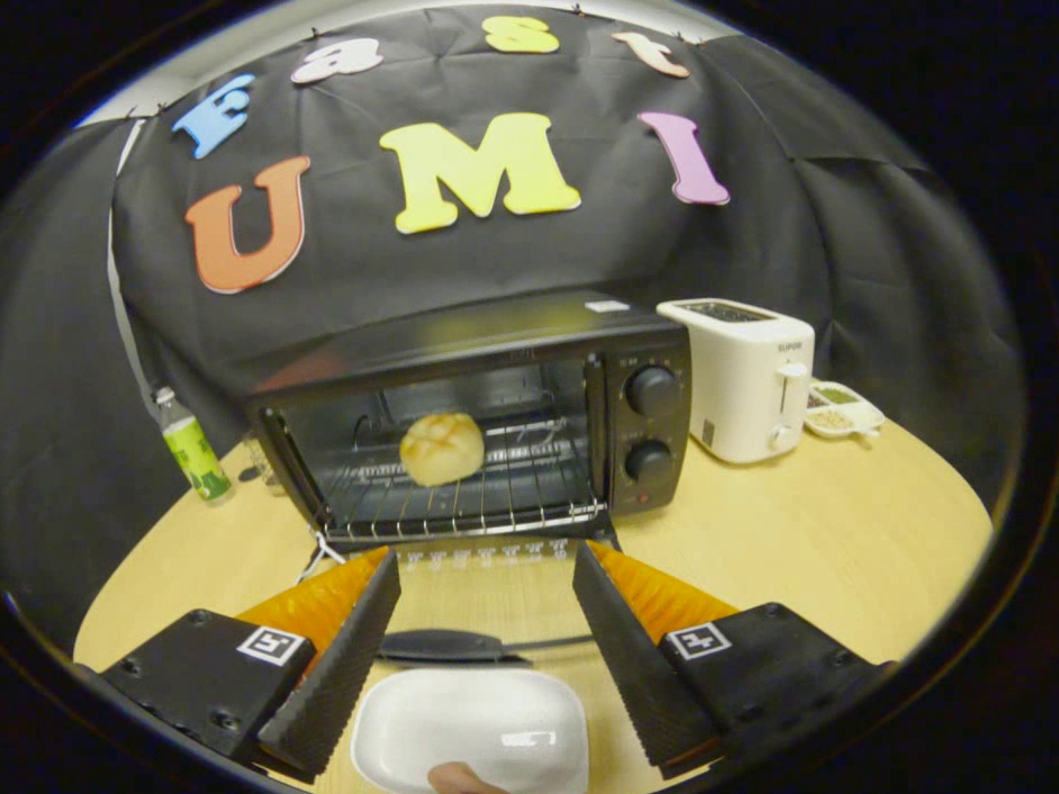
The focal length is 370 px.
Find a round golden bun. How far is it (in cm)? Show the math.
Position in the image: (441, 448)
Opposite edges: (399, 455), (483, 443)
Span in the image = sqrt((483 - 399)**2 + (455 - 443)**2) = 85 px
True span ~ 6.7 cm
Distance from the camera = focal length * true span / span in the image = 370 * 6.7 / 85 = 29.2 cm
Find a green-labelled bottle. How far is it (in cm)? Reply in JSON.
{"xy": [193, 449], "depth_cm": 39.0}
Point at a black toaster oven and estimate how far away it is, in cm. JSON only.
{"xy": [543, 337], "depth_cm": 21.5}
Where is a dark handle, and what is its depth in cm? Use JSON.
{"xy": [441, 644], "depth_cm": 17.6}
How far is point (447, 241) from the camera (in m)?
0.564
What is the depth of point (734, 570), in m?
0.209
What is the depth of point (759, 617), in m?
0.062
